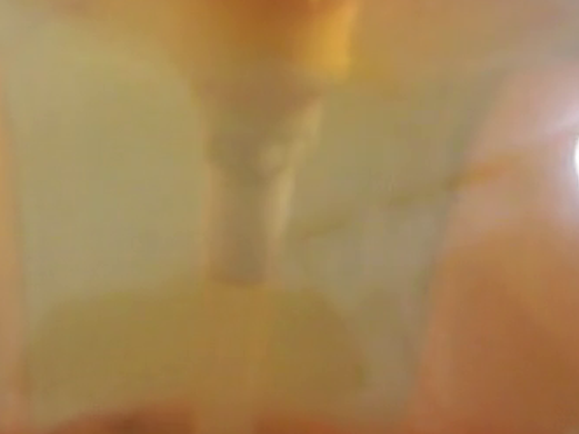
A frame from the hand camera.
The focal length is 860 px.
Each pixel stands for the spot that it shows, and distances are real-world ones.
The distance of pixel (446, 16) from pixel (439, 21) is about 4 mm.
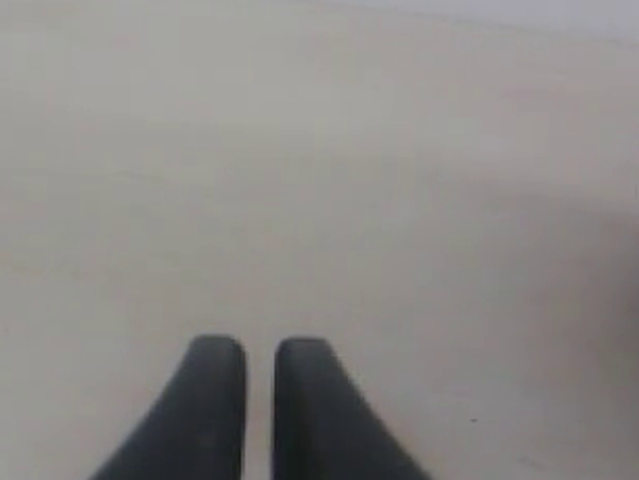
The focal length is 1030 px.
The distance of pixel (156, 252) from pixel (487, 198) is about 171 mm.
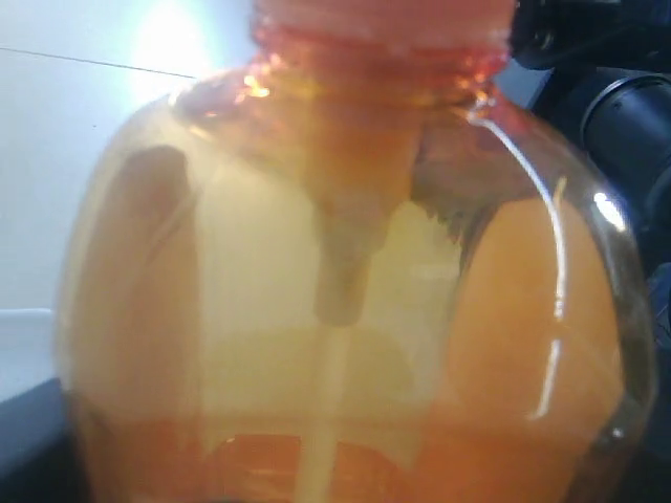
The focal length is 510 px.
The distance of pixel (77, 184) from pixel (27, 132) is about 85 mm.
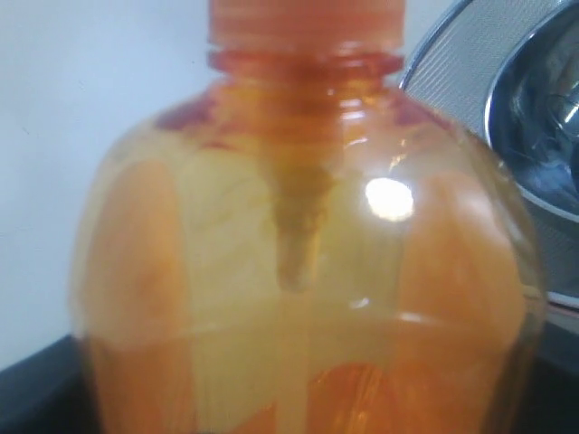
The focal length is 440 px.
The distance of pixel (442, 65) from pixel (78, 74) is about 272 mm.
